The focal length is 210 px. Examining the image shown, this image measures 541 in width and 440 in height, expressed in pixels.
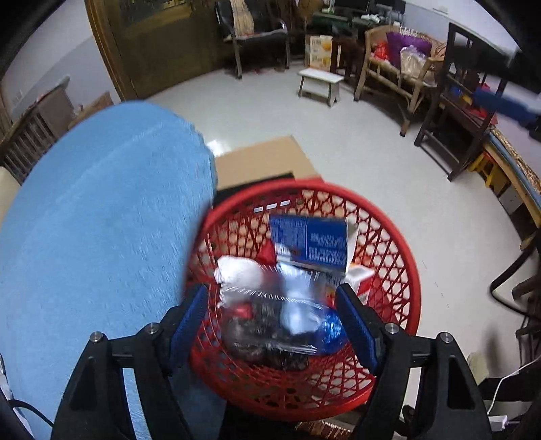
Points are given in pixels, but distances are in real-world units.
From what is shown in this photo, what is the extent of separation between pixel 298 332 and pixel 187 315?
0.146m

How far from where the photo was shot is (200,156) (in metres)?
0.210

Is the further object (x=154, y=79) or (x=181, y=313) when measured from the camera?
(x=154, y=79)

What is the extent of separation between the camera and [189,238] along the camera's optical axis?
0.525 feet

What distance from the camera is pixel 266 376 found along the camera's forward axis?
0.187 meters

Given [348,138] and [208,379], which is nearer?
[208,379]

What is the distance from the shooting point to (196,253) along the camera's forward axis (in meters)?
0.192

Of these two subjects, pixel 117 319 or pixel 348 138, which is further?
pixel 348 138

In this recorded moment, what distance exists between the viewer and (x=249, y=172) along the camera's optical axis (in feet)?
1.318

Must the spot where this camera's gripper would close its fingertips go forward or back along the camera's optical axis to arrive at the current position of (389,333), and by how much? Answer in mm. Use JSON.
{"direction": "back", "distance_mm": 65}

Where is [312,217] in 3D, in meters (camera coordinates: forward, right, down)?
(0.200, 0.042, -0.014)

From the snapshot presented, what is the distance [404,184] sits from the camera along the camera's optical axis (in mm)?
913

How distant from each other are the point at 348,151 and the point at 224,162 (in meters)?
0.870

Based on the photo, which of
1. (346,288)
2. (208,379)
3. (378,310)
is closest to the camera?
(346,288)

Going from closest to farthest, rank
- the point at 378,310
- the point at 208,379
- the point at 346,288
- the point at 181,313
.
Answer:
the point at 181,313 → the point at 346,288 → the point at 208,379 → the point at 378,310

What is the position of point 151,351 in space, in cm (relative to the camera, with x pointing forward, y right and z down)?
(5.7, -4.3, 4.3)

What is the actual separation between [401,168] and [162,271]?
1.235 m

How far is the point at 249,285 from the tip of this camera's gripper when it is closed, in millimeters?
94

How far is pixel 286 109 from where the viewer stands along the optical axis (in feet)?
4.160

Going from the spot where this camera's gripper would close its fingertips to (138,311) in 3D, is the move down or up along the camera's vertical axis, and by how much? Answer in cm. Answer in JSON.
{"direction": "down", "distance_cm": 2.1}

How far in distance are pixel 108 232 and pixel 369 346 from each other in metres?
0.217

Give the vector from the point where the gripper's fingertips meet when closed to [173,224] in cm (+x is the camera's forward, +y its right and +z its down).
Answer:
(2.2, -7.6, -4.1)

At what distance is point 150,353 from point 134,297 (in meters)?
0.088

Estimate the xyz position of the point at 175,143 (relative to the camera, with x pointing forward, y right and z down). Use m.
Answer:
(0.209, -0.109, -0.103)

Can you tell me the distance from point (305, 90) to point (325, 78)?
0.210 m

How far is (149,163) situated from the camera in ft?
0.632

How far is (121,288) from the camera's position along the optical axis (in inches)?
5.02
